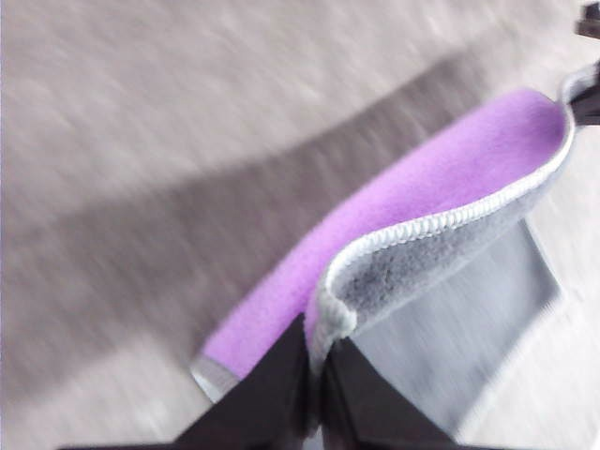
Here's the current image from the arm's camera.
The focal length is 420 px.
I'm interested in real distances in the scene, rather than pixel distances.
point 204,144 to point 450,339 dist: 16.9 cm
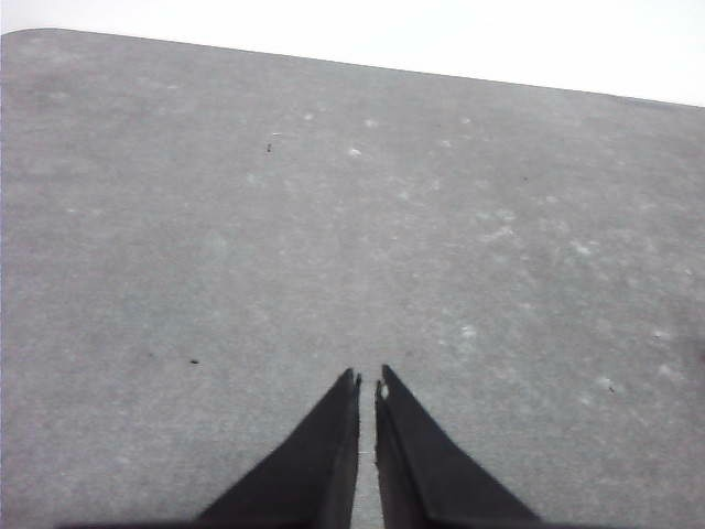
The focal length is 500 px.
point 535,230 to point 170,246 dist: 27.2 cm
